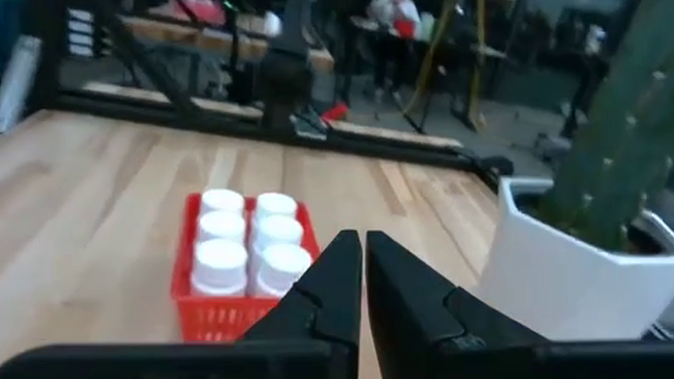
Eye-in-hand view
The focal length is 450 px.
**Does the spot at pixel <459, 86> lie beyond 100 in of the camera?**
yes

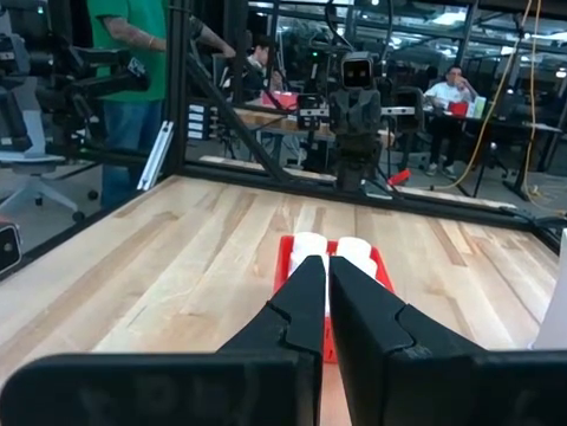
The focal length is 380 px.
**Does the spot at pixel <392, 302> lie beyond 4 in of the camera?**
no

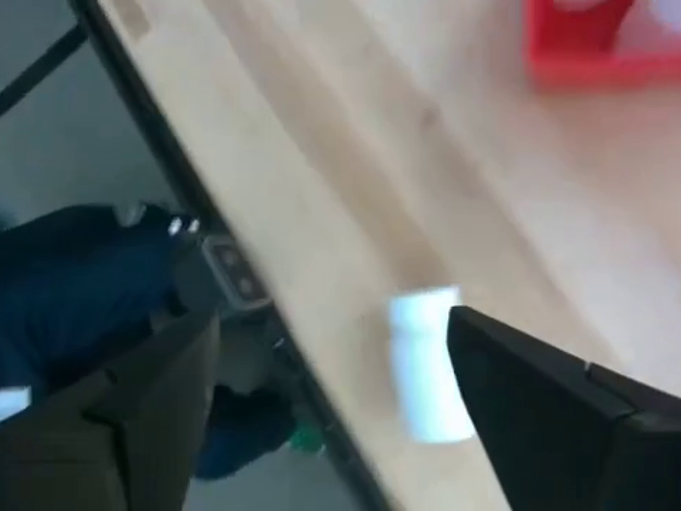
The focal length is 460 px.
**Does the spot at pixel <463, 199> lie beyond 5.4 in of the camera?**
yes

